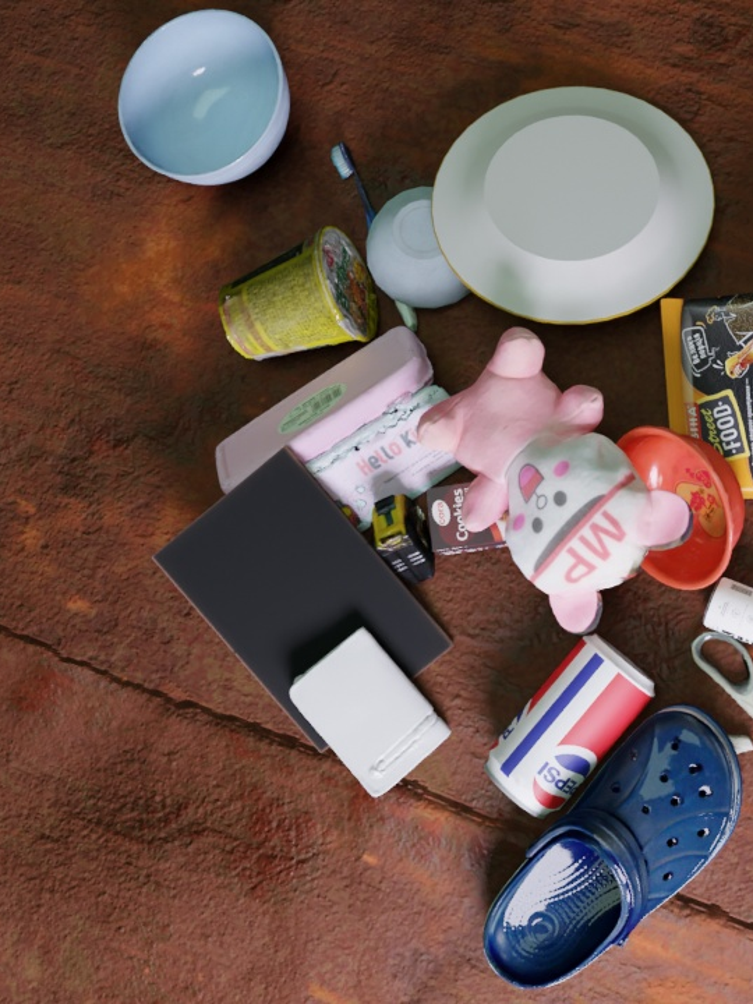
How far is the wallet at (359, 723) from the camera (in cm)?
101.9
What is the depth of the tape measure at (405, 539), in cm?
102.8
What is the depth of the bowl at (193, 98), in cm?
111.3
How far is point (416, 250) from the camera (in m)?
1.043
